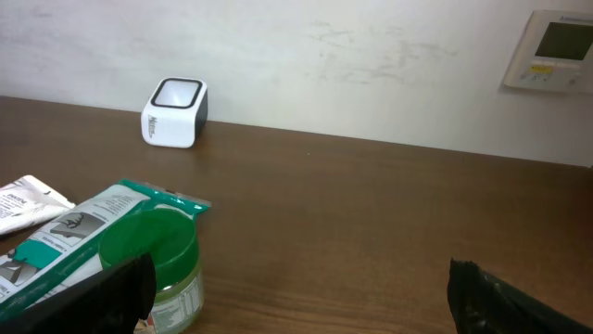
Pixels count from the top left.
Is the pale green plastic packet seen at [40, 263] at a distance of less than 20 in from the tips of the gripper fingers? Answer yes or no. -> yes
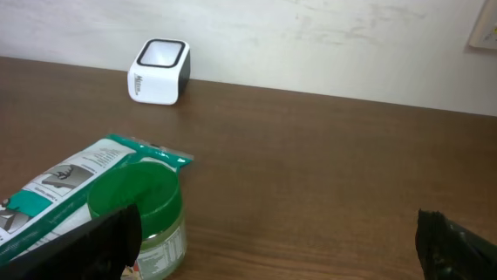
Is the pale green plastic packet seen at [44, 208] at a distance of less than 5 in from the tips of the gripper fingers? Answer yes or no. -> no
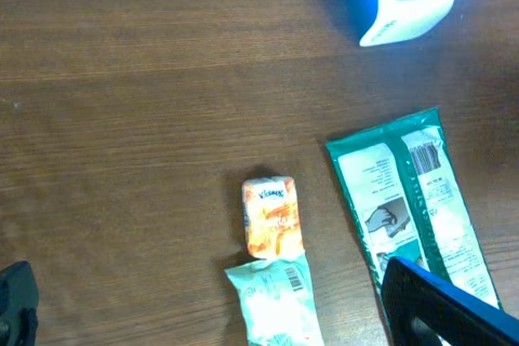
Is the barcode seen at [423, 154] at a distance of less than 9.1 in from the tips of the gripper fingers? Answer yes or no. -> no
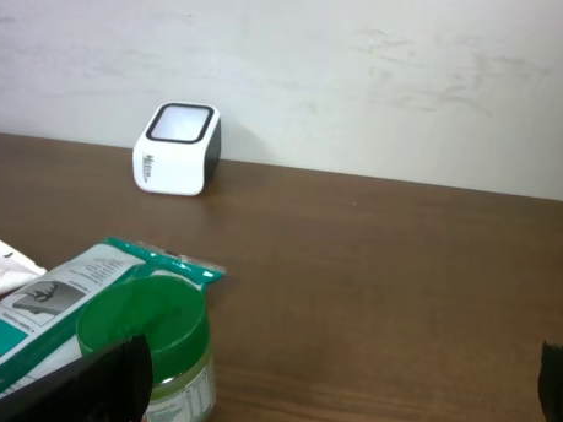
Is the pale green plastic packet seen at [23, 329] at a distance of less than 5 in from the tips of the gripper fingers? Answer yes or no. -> no
